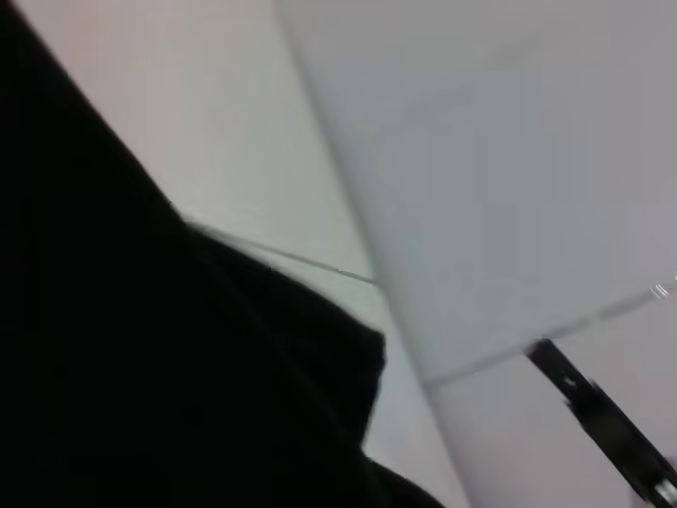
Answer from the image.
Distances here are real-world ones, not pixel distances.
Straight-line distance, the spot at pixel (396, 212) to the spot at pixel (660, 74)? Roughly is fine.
378 mm
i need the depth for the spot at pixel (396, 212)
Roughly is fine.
940 mm
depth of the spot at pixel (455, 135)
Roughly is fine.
919 mm
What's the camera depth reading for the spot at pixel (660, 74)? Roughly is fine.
816 mm
